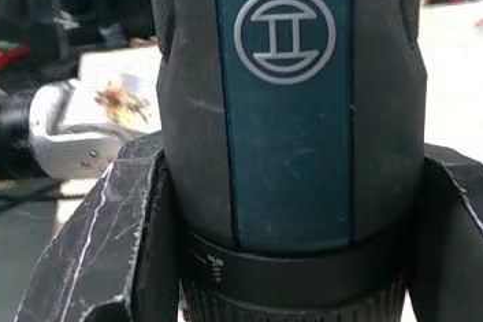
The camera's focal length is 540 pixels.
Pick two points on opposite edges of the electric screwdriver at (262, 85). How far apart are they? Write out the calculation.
True size ≈ 3.5 cm
Edge pixels: (159, 85), (424, 85)
Apparent size = 424 - 159 = 265 px
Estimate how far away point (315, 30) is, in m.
0.06
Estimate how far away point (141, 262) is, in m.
0.06
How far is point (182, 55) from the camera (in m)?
0.07
